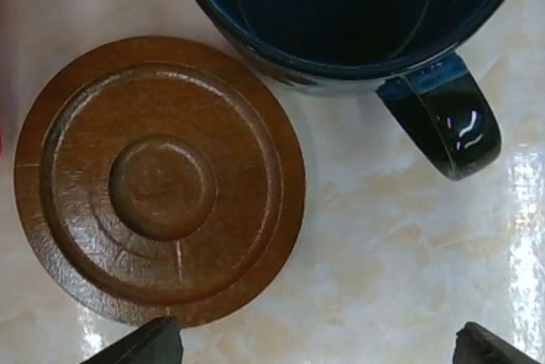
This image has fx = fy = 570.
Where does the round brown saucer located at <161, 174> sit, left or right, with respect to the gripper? left
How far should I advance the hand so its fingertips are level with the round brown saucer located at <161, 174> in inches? 3.3 inches
